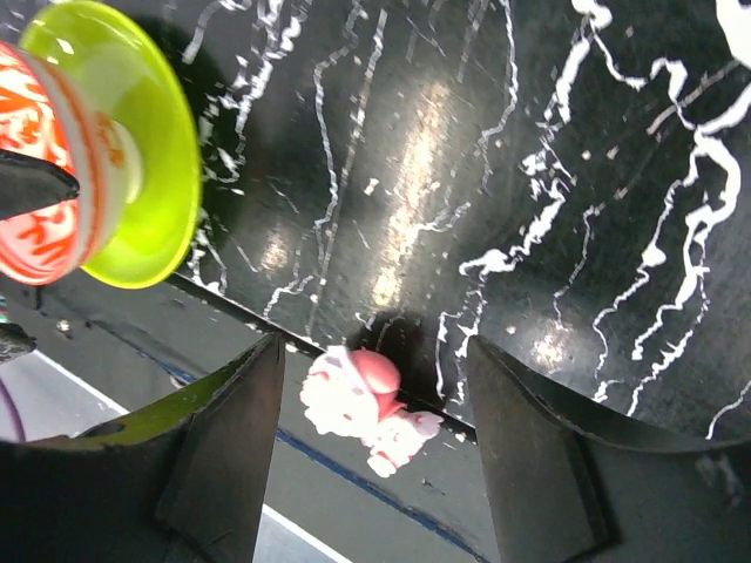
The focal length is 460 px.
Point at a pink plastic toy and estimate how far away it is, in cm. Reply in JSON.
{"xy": [350, 387], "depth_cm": 19.1}
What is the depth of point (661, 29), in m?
0.14
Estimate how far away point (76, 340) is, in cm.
33.7
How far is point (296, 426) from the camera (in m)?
0.26
